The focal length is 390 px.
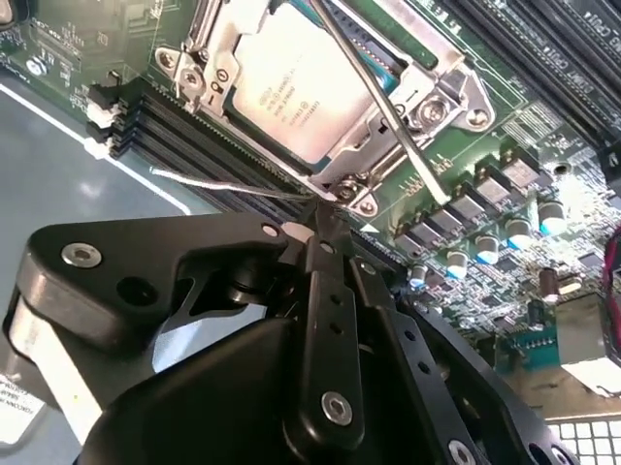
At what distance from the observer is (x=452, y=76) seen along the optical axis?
109 mm

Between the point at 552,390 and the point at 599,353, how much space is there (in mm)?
43

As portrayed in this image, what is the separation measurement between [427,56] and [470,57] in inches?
0.45

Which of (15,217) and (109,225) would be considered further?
(15,217)

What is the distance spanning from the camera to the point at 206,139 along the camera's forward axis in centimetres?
15.9

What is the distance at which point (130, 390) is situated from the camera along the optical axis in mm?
57

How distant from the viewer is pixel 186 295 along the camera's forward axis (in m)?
0.094

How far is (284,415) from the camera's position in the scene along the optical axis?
0.064 meters

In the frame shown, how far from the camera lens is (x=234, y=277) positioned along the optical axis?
0.105m

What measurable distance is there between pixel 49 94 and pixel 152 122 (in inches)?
2.24

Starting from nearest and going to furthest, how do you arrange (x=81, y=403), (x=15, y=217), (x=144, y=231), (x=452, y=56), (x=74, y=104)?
1. (x=81, y=403)
2. (x=144, y=231)
3. (x=452, y=56)
4. (x=15, y=217)
5. (x=74, y=104)

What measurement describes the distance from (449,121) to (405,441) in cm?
9.0

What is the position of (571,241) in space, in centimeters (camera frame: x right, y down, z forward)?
(9.5, 0.4, 13.8)

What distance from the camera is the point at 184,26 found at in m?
0.128

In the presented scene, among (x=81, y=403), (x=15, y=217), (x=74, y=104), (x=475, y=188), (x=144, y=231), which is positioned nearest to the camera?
(x=81, y=403)

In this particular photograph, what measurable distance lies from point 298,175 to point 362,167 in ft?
0.094

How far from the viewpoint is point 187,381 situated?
6.1 centimetres

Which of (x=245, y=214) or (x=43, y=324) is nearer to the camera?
(x=43, y=324)

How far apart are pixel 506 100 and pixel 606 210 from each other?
5.3cm

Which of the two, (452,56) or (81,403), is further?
(452,56)

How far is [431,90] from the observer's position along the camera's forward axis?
11.1 centimetres

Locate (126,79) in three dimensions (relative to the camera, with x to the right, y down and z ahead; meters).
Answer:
(-0.073, -0.061, 0.153)

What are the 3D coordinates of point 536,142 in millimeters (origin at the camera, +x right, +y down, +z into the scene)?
(69, -27, 117)
